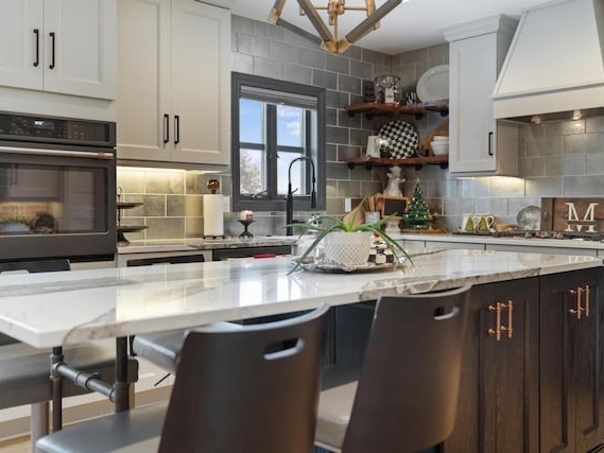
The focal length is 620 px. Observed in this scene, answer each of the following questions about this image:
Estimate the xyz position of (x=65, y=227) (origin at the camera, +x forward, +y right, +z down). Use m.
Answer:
(3.14, -1.21, 0.01)

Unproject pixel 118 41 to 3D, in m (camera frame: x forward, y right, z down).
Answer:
(3.51, -1.05, -1.05)

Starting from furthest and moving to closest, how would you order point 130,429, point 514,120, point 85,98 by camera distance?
1. point 514,120
2. point 85,98
3. point 130,429

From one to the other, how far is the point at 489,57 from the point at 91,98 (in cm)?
288

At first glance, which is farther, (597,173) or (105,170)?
(597,173)

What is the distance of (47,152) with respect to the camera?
3.02m

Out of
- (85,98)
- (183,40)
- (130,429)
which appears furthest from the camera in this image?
(183,40)

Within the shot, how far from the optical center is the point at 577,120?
439 cm

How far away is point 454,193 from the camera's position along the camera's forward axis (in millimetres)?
5161

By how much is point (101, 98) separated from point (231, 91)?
4.59 ft

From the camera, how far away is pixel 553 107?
4.04 meters

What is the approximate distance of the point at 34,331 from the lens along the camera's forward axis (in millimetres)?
1020

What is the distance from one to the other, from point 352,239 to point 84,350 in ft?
3.18

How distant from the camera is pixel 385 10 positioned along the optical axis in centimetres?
217

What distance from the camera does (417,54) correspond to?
17.7 ft

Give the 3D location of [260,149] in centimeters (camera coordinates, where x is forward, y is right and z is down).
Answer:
(473, -32, -60)

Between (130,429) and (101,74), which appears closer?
(130,429)

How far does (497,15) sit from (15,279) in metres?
3.85

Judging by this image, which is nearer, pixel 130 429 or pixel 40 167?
pixel 130 429

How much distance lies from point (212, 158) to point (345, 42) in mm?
1765

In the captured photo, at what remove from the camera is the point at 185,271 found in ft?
6.89

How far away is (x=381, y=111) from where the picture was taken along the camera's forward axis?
5.23m

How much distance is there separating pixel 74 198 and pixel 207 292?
1902 millimetres
